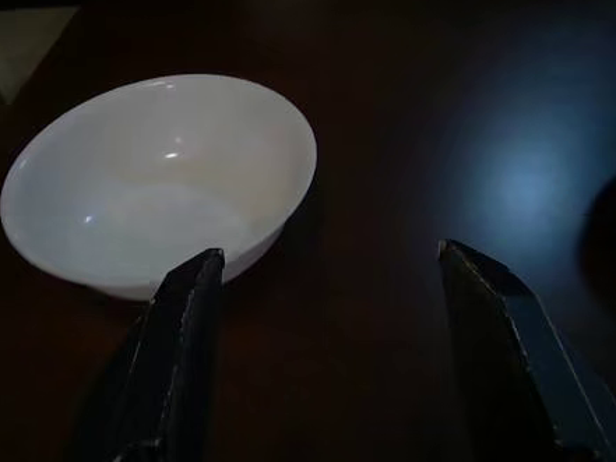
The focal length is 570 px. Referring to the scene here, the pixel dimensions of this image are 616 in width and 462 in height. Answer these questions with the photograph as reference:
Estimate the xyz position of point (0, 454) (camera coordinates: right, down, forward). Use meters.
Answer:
(-0.120, 0.087, 0.221)

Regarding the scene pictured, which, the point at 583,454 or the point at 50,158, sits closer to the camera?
the point at 583,454

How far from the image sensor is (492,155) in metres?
0.327

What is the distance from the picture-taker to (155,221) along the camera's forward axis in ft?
0.971

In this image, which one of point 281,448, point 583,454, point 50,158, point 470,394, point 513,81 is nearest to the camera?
point 583,454

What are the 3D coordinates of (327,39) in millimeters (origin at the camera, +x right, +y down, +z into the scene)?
(15, -147, 427)

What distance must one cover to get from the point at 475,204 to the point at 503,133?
0.067 meters

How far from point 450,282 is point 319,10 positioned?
40.5 centimetres

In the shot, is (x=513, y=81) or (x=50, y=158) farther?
(x=513, y=81)

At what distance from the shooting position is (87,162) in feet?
0.978

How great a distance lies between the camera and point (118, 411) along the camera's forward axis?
0.224 feet

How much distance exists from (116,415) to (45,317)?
219 millimetres

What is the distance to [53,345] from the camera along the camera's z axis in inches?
9.88

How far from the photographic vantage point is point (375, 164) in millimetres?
326

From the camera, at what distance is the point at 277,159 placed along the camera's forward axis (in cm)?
29.9

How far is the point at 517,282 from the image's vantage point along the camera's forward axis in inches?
3.50

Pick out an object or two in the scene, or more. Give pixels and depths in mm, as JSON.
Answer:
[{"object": "white bowl", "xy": [161, 177], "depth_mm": 312}]

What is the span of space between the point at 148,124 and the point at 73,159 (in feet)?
0.153
